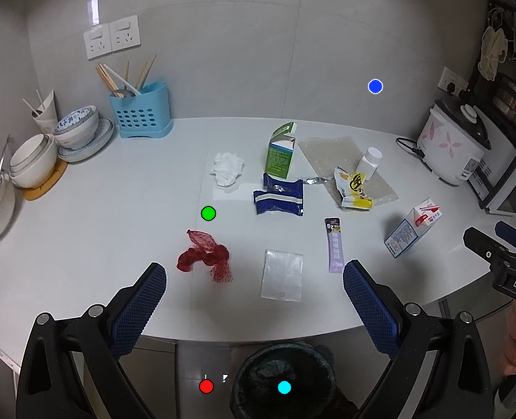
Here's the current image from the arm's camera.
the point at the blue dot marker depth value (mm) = 505
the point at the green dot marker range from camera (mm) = 382
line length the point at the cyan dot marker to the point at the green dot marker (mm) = 714
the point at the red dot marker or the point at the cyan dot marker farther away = point at the red dot marker
